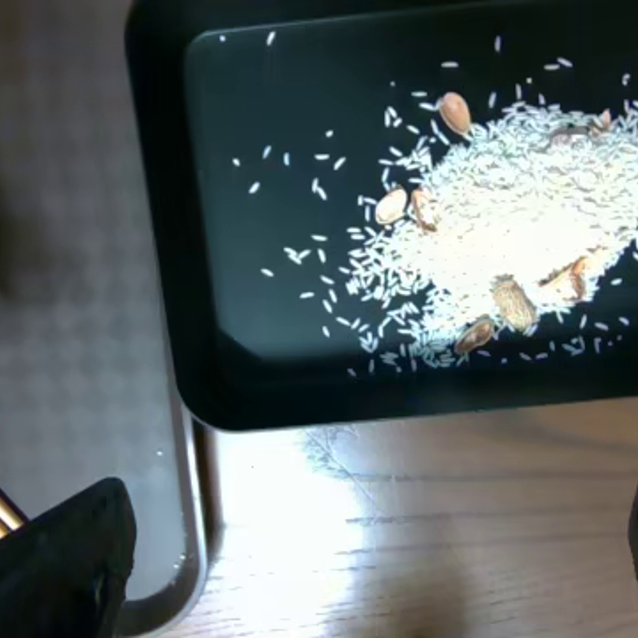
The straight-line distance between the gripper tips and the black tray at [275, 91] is 22 cm.
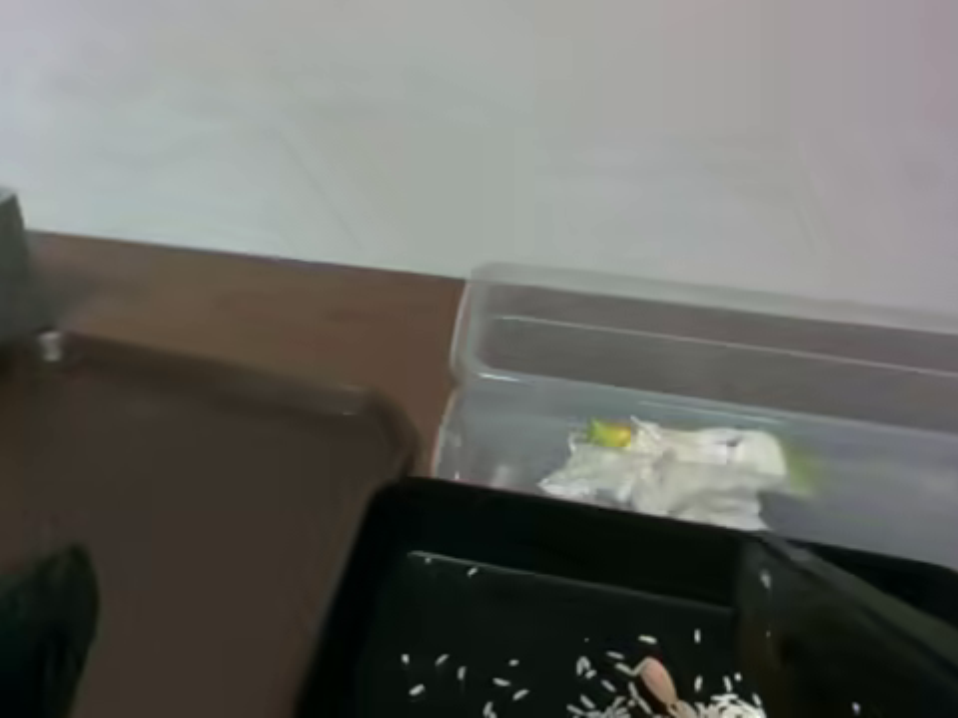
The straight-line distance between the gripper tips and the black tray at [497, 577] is 23 cm.
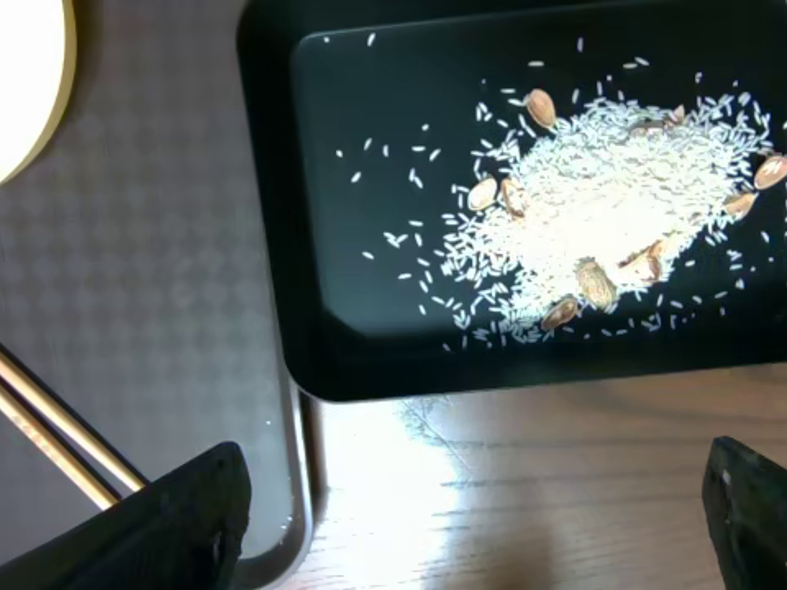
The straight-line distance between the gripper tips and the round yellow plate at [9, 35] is 32 cm.
